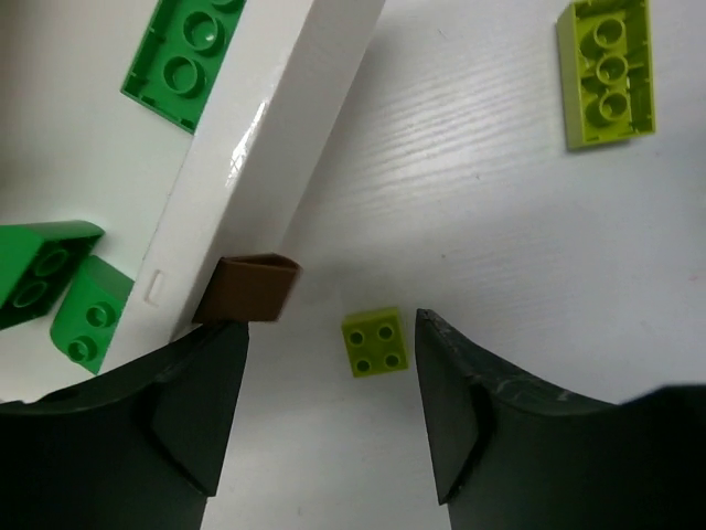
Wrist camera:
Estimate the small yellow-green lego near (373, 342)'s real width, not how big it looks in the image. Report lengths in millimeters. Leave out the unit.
32
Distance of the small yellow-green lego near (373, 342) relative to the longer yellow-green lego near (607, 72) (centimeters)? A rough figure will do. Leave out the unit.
17
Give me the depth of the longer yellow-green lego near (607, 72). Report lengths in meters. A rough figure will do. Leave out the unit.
0.20
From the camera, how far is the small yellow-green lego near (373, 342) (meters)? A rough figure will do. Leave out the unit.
0.23
